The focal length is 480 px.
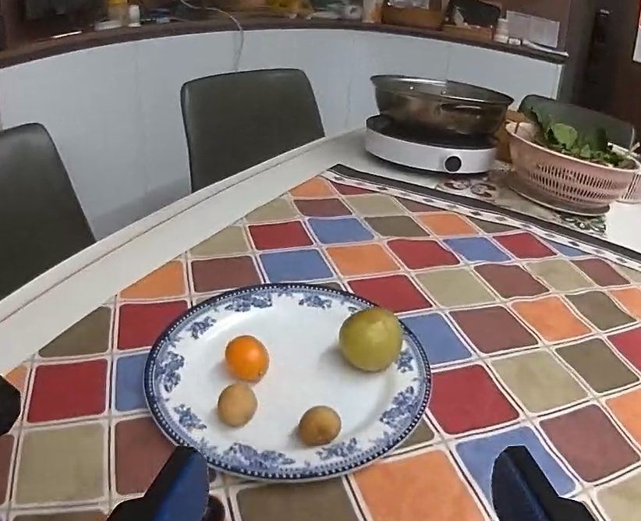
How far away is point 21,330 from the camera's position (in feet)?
1.304

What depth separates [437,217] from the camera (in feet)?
2.140

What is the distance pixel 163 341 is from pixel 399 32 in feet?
6.136

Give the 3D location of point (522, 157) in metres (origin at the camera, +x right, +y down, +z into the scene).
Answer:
(0.318, -0.173, 0.713)

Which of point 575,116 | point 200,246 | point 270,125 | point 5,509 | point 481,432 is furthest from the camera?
point 575,116

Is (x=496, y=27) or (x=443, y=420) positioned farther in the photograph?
(x=496, y=27)

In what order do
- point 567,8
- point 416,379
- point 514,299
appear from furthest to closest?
point 567,8, point 514,299, point 416,379

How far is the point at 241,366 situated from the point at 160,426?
2.94 inches

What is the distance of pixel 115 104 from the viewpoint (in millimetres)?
1045

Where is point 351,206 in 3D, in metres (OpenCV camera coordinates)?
(0.042, -0.076, 0.666)

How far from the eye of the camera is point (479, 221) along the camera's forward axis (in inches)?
25.77

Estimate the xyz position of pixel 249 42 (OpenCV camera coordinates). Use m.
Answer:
(-0.225, -0.685, 1.387)

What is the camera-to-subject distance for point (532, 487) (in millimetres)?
84

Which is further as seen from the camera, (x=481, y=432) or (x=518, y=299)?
(x=518, y=299)

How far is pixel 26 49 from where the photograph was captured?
2.607 feet

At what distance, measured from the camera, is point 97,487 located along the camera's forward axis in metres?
0.261

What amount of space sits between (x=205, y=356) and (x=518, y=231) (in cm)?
46.8

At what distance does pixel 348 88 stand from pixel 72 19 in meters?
1.170

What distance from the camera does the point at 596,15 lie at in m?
1.772

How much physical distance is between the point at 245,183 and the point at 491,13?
169.8cm

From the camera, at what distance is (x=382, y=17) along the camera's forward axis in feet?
6.473

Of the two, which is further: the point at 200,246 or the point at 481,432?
the point at 200,246

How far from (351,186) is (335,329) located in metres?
0.376
